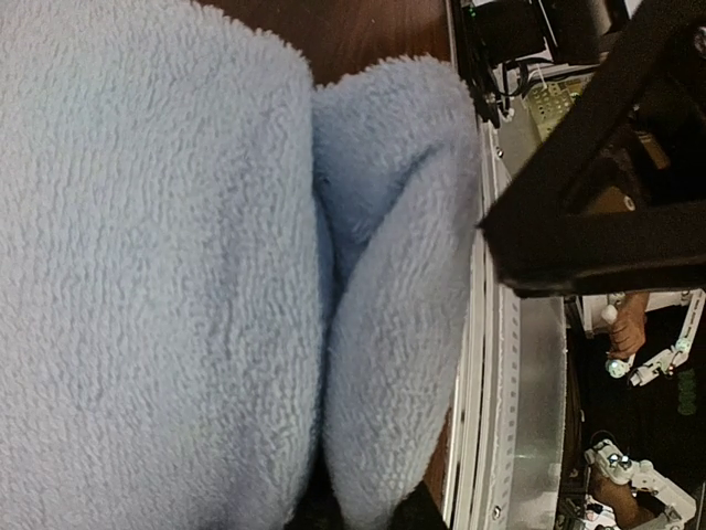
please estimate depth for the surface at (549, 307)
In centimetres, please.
45.4 centimetres
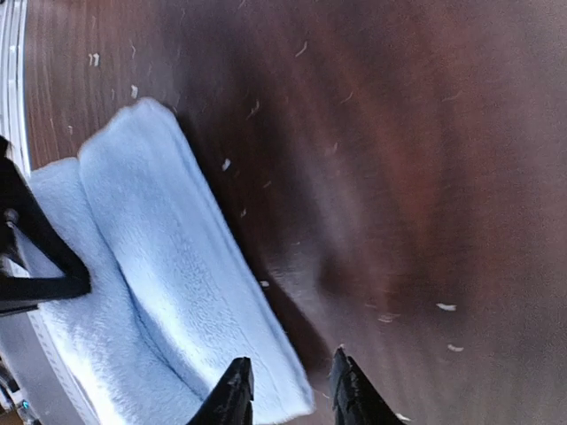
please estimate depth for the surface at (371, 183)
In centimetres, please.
10.8 centimetres
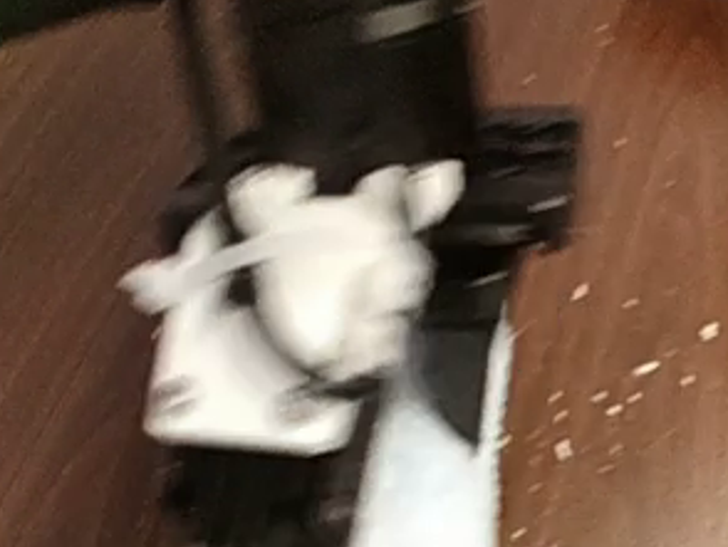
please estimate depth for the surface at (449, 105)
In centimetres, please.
19.0 centimetres
